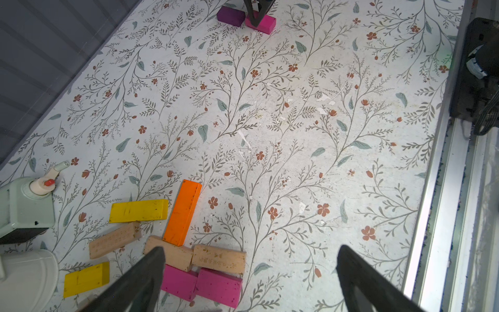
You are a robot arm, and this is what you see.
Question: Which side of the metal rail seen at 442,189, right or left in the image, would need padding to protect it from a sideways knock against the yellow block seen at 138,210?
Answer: Left

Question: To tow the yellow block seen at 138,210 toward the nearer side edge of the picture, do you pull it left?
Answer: Yes

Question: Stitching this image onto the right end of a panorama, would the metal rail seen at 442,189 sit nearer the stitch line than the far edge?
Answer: No

